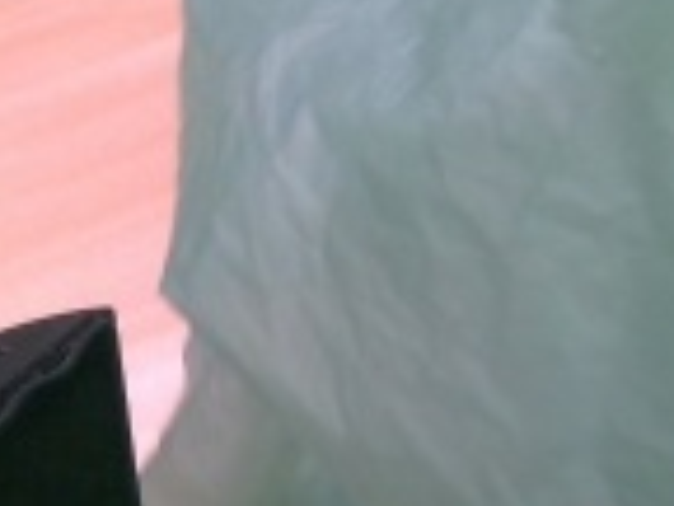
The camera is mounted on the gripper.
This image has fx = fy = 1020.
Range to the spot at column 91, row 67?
277 mm, roughly.
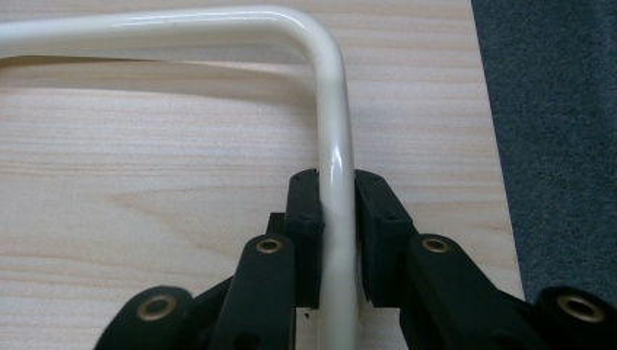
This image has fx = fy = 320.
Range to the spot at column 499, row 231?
113 mm, roughly.
